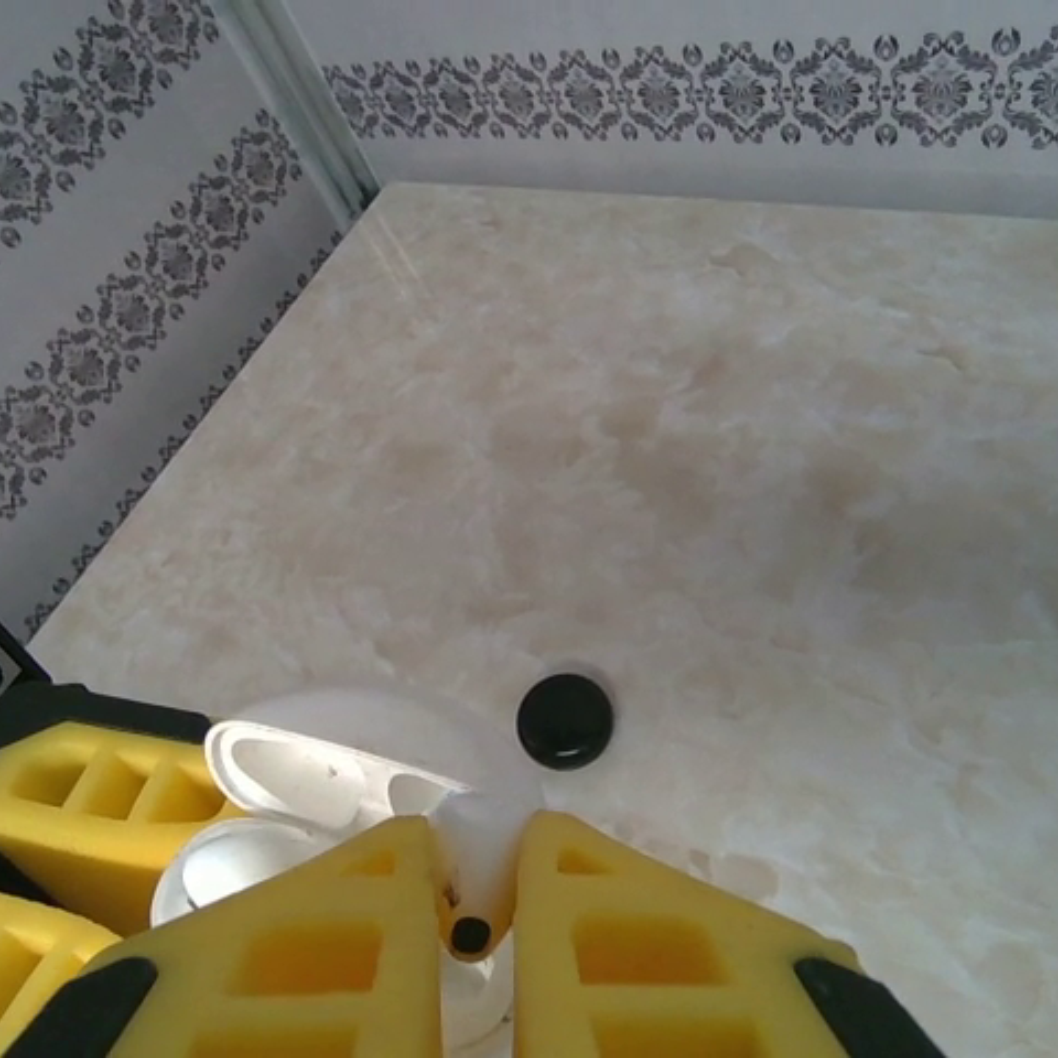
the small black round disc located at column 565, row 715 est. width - 4.7 centimeters
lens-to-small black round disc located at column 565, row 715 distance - 43.1 centimeters
